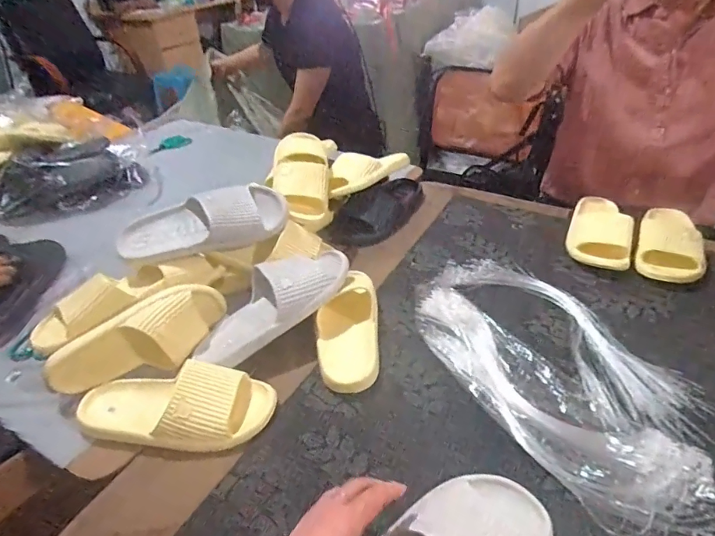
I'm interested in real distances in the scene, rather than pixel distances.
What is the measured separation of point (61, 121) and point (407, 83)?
1.620m

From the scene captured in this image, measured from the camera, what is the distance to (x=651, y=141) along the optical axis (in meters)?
0.955

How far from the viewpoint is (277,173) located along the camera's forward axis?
85.0 cm

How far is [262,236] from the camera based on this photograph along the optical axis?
77.1cm

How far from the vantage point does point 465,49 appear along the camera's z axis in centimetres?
228.6

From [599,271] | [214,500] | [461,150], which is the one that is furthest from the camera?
[461,150]

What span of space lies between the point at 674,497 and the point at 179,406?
567 millimetres

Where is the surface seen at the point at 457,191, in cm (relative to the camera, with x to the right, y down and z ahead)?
(22.6, -17.4, 104.3)

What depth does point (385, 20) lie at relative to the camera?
6.821 feet

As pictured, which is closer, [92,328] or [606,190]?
[92,328]

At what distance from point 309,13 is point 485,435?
4.301ft

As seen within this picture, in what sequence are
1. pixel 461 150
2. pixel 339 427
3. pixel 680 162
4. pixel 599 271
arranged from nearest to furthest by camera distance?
1. pixel 339 427
2. pixel 599 271
3. pixel 680 162
4. pixel 461 150

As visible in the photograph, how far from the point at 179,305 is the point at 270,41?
116.6cm

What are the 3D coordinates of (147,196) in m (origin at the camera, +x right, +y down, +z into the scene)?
(-0.527, -0.179, 1.150)

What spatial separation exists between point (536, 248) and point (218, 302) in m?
0.587

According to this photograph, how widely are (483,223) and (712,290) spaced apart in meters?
0.402

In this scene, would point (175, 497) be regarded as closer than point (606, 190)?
Yes

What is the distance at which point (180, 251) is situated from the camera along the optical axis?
76.9 centimetres

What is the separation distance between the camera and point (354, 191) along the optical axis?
921mm

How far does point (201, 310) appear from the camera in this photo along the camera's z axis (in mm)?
698

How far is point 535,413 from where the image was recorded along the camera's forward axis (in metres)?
0.589

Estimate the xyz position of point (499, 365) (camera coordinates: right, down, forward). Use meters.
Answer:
(0.197, 0.136, 0.641)
